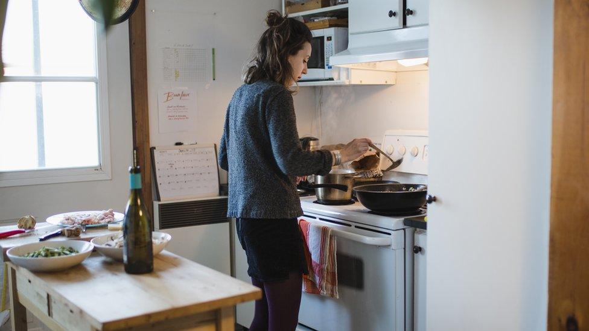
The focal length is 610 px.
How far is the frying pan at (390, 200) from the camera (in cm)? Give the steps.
Edges: (356, 197), (427, 197)
Physical span ≈ 32.2 cm
Apparent span = 427 − 356 = 71 px
Depth = focal length × physical span ÷ apparent span = 610 × 32.2 ÷ 71 = 276.6 cm
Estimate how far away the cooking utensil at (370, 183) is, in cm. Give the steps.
Edges: (353, 198), (396, 181)
Physical span ≈ 25.3 cm
Apparent span = √((396 − 353)² + (198 − 181)²) = 46 px
Depth = focal length × physical span ÷ apparent span = 610 × 25.3 ÷ 46 = 335.5 cm
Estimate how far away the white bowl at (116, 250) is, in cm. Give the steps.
Edges: (90, 240), (170, 240)
Physical span ≈ 23.7 cm
Apparent span = 170 − 90 = 80 px
Depth = focal length × physical span ÷ apparent span = 610 × 23.7 ÷ 80 = 180.7 cm
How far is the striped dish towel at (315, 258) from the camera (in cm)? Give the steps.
Edges: (316, 224), (322, 295)
Physical span ≈ 33.8 cm
Apparent span = √((322 − 316)² + (295 − 224)²) = 71 px
Depth = focal length × physical span ÷ apparent span = 610 × 33.8 ÷ 71 = 290.4 cm
